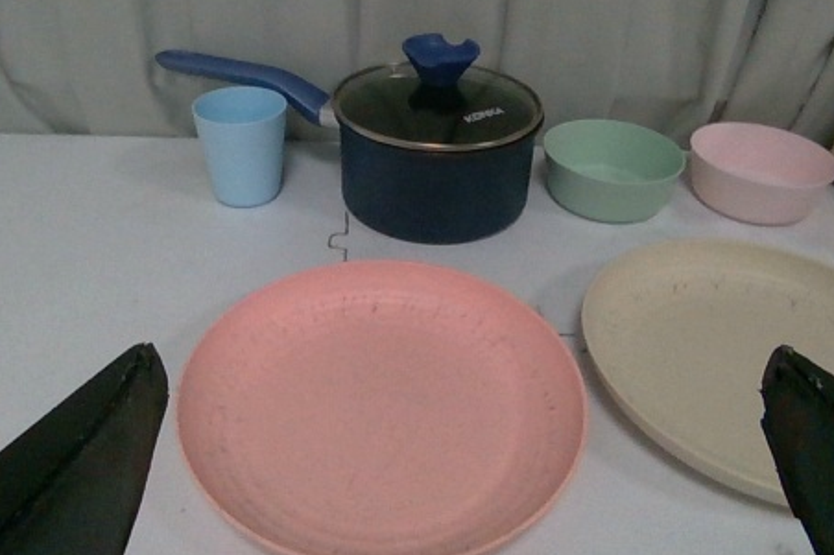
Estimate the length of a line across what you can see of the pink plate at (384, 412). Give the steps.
Real span ≈ 21.7 cm
Edge pixels: (178, 418), (585, 418)
Span in pixels = 585 - 178 = 407 px
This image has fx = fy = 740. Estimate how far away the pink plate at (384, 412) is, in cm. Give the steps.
Distance = focal length · real span / span in pixels = 740 · 21.7 / 407 = 39.5 cm
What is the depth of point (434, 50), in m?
0.572
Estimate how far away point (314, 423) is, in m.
0.419
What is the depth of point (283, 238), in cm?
58.7
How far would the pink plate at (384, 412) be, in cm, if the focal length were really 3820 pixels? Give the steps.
Distance = focal length · real span / span in pixels = 3820 · 21.7 / 407 = 203.7 cm
